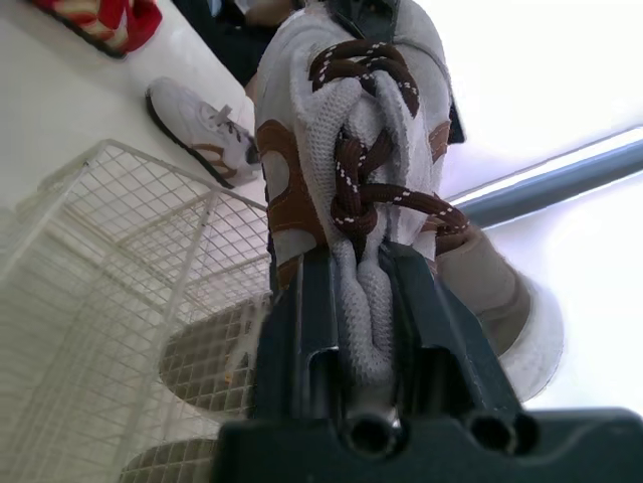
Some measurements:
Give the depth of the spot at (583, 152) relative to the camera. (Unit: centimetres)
Approximately 96.3cm.
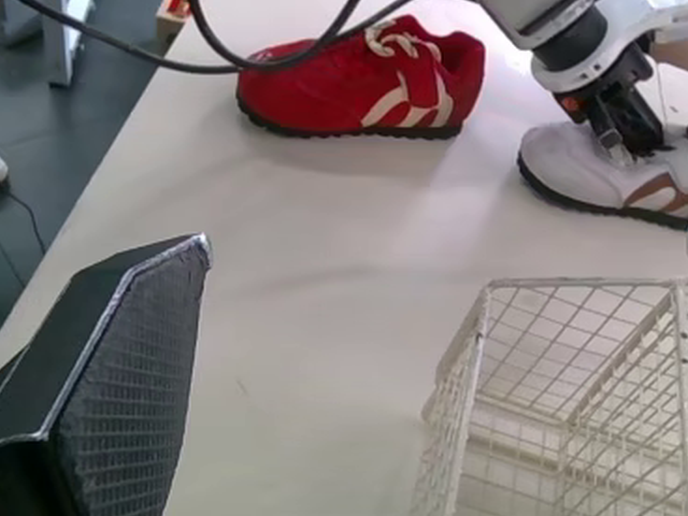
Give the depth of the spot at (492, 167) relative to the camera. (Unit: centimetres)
Approximately 49.6cm.
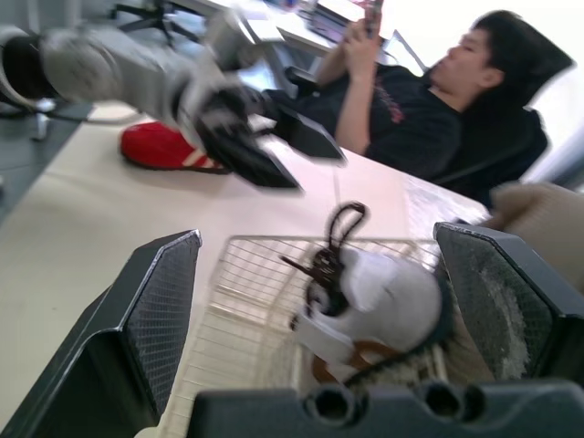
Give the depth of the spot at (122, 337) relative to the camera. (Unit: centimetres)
Approximately 6.1cm.
